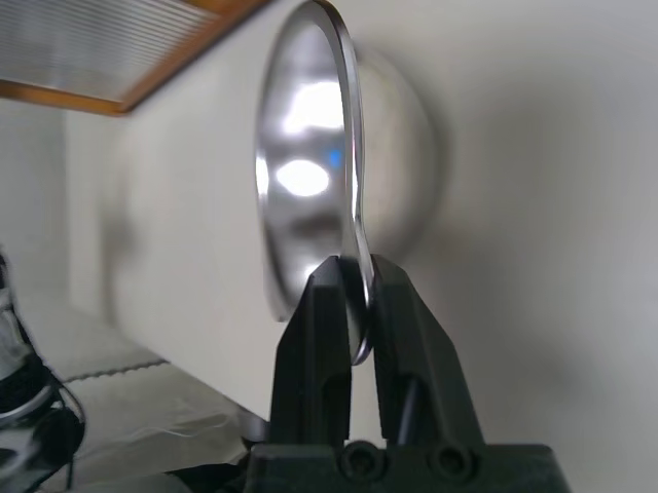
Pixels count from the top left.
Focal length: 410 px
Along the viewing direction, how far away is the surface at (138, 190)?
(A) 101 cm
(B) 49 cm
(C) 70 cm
B
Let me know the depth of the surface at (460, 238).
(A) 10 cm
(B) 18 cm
B
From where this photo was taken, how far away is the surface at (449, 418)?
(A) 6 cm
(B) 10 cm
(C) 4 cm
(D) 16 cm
A
